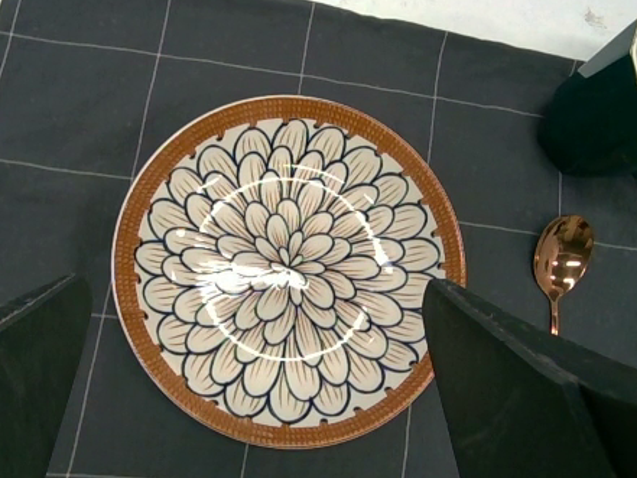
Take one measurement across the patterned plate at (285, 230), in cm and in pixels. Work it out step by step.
Actual size ~ 20.3 cm
Opposite edges: (227, 433), (343, 105)
Size in the image = sqrt((343 - 227)**2 + (433 - 105)**2) = 348 px
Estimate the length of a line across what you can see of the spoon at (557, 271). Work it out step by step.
Actual size ~ 2.9 cm
Opposite edges: (534, 261), (578, 280)
Size in the image = sqrt((578 - 534)**2 + (280 - 261)**2) = 48 px
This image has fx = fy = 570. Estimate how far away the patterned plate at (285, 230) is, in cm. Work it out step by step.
Depth = focal length * actual size / size in the image = 570 * 20.3 / 348 = 33.2 cm
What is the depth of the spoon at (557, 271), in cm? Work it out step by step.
Depth = focal length * actual size / size in the image = 570 * 2.9 / 48 = 34.4 cm
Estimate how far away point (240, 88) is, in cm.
38.0
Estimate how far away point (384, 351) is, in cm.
33.8
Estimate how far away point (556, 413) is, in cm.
7.9
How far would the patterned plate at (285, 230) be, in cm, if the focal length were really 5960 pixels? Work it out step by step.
Depth = focal length * actual size / size in the image = 5960 * 20.3 / 348 = 347.7 cm
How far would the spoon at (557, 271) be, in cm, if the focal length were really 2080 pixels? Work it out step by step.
Depth = focal length * actual size / size in the image = 2080 * 2.9 / 48 = 125.7 cm
